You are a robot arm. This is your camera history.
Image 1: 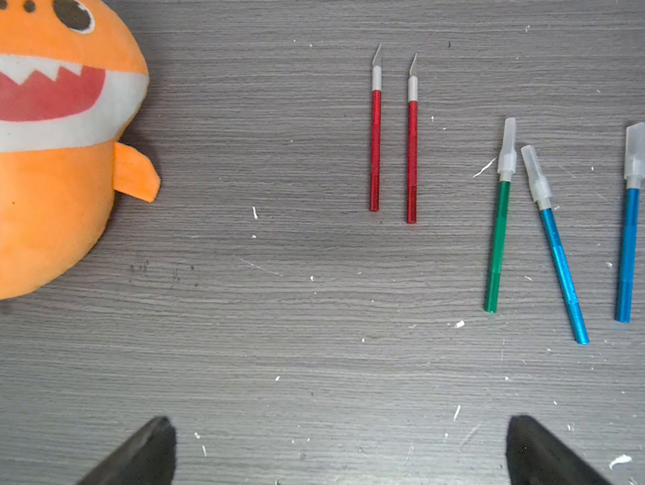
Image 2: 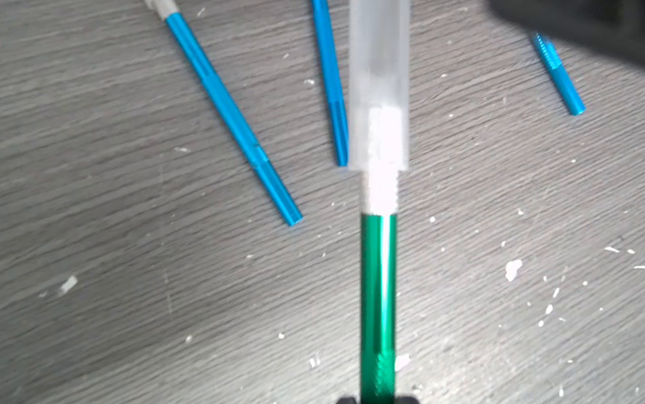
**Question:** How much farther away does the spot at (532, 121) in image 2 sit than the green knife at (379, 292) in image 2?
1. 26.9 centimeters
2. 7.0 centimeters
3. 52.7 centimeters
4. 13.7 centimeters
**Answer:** 4

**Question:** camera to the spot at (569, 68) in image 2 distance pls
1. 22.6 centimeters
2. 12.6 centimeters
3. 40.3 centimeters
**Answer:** 1

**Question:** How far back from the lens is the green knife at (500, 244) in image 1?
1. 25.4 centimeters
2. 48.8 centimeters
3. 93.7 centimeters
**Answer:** 1

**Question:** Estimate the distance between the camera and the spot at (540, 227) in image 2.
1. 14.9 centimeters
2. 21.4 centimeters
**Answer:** 2

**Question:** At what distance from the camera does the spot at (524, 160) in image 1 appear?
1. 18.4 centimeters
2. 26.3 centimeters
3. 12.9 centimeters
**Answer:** 2

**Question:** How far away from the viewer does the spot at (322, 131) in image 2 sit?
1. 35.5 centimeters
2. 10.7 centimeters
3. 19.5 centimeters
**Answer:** 3

